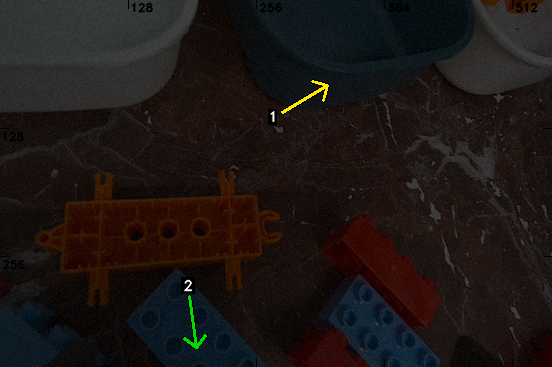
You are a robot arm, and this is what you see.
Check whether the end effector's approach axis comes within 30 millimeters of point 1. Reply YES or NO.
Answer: NO
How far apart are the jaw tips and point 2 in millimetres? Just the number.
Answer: 89
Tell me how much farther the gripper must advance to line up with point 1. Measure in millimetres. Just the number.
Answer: 149
